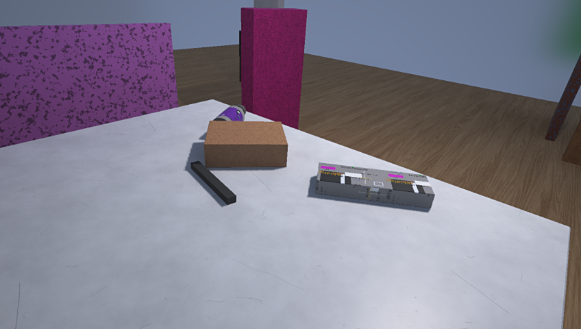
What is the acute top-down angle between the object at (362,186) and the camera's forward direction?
84 degrees
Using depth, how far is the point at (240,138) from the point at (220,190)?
127mm
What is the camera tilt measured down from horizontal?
27 degrees
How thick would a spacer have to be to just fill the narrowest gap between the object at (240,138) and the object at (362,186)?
59mm
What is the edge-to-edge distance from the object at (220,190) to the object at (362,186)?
124mm
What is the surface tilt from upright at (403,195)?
1 degree
